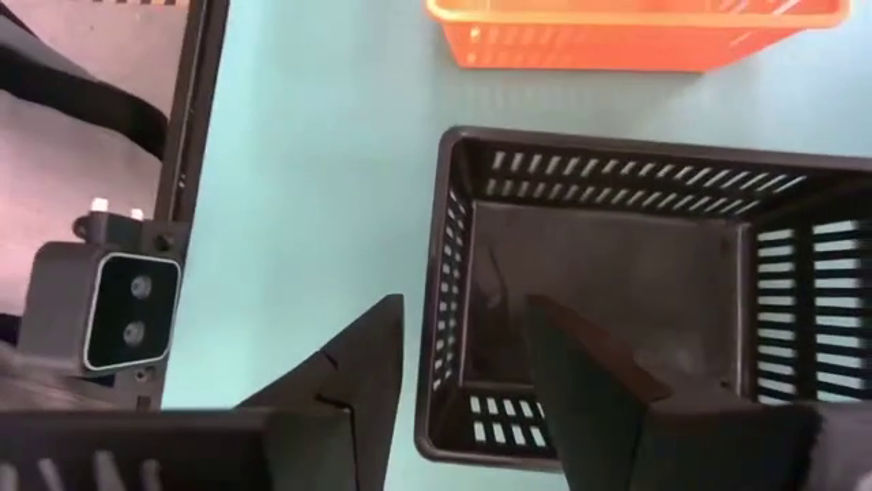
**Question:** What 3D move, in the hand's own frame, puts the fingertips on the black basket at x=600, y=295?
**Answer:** 63 mm to the right / 35 mm down / 80 mm forward

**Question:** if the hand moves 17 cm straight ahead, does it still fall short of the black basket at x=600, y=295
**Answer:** no

